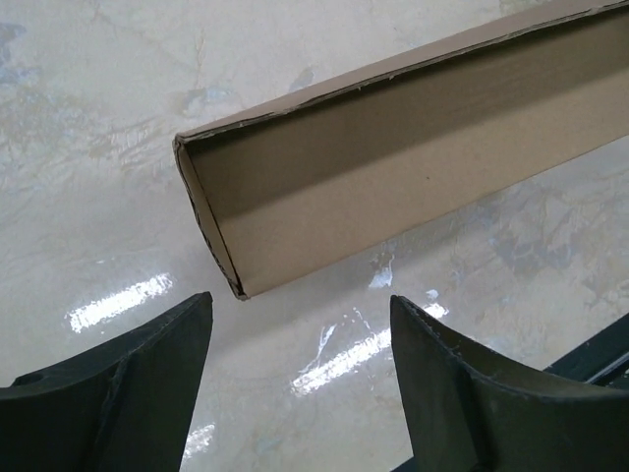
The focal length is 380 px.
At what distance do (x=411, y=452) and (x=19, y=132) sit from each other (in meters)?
0.403

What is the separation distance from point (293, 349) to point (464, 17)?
1.194 feet

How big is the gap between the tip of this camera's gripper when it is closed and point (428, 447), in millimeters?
69

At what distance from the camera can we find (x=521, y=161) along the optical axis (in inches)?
7.18

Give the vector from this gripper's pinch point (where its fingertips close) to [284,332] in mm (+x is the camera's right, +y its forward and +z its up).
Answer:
(-21, 159, -51)

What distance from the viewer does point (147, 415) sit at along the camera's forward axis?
9.1 centimetres

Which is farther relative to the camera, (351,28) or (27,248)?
(351,28)

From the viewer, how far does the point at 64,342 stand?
0.916ft

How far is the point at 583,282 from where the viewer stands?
0.362m

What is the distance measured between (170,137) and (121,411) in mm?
277

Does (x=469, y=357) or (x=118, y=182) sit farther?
(x=118, y=182)

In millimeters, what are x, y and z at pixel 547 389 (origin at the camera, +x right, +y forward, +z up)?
(37, 62, -25)

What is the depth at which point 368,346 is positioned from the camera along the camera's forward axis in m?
0.317

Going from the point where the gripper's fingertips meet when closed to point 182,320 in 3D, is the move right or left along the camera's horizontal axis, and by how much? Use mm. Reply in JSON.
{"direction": "left", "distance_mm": 33}

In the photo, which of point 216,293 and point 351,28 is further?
point 351,28

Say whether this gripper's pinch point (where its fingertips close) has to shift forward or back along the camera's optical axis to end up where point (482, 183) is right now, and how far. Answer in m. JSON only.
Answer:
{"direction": "forward", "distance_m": 0.033}

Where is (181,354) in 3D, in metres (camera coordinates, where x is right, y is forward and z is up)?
(-0.041, 0.113, -0.034)

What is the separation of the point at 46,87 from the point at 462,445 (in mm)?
375

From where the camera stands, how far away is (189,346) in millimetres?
119

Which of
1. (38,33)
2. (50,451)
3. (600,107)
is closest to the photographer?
(50,451)

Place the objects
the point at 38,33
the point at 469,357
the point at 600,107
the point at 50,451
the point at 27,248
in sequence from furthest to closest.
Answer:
the point at 38,33 → the point at 27,248 → the point at 600,107 → the point at 469,357 → the point at 50,451

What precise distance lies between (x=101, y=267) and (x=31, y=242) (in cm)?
5.4

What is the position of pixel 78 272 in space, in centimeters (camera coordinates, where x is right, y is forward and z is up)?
(-18.4, 28.8, -2.6)

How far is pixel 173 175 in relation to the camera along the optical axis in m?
0.311

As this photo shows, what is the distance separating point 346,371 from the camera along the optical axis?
12.25 inches

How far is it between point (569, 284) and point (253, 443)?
0.317 meters

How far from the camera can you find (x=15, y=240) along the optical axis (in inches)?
11.17
